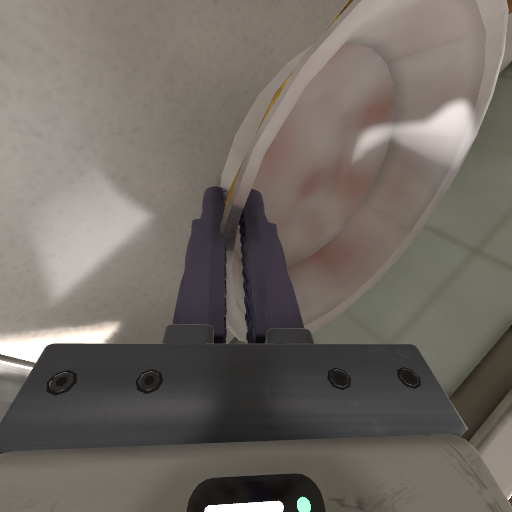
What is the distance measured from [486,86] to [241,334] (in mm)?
225

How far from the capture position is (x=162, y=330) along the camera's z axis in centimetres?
30.0

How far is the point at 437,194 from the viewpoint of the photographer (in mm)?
257

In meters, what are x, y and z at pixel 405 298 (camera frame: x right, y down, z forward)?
(0.173, 0.049, 0.342)

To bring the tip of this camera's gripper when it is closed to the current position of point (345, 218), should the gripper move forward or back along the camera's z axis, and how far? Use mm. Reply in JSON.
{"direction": "forward", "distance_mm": 116}

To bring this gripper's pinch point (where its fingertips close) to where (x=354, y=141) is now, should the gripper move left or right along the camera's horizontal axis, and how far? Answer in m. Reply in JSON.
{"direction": "right", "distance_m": 0.094}

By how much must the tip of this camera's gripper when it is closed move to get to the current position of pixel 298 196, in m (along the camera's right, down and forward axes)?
(0.048, -0.019, 0.079)

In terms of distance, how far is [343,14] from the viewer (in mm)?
94

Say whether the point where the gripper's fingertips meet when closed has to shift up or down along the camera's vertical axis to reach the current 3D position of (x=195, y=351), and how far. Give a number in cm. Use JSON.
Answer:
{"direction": "down", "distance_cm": 5.0}

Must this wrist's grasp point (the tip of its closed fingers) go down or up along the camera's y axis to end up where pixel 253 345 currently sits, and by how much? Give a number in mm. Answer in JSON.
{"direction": "down", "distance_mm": 50}

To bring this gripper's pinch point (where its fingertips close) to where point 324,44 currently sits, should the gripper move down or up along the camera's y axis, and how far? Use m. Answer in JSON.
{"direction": "up", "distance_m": 0.039}

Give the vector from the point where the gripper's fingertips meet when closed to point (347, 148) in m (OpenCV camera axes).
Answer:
(0.089, -0.059, 0.081)

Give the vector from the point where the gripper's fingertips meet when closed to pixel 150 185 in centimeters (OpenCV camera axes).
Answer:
(-6.3, -2.0, 4.7)

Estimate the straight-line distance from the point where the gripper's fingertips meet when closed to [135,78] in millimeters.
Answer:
93

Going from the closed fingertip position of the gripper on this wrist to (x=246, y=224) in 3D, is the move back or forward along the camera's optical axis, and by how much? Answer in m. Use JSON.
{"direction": "back", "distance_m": 0.036}

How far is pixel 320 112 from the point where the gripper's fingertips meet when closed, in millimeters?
99

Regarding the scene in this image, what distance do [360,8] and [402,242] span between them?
0.22 meters

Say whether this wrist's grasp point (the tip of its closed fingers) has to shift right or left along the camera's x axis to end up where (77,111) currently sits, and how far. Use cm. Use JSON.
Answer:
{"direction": "left", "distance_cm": 8.6}

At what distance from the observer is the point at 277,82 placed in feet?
0.43
